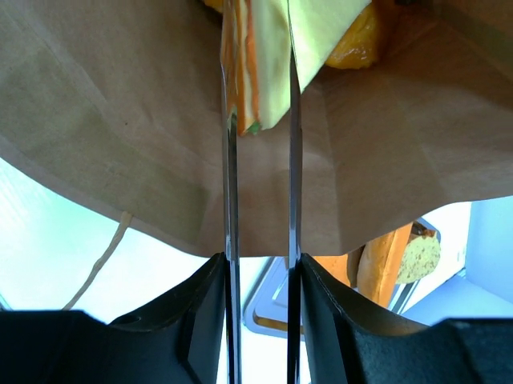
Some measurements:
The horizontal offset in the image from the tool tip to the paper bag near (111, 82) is 0.085m left.
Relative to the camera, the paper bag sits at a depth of 0.178m.
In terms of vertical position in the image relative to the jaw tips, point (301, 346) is further down.
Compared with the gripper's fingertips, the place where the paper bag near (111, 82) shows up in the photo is higher.
